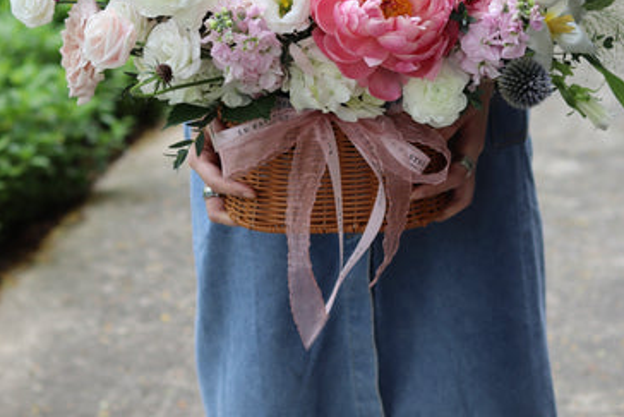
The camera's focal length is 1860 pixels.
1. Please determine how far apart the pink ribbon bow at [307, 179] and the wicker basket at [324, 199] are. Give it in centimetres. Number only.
3.3
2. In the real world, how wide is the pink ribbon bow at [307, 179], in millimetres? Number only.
208
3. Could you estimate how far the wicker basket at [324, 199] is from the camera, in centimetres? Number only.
170.6
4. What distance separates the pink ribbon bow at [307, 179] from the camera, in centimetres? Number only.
168.5
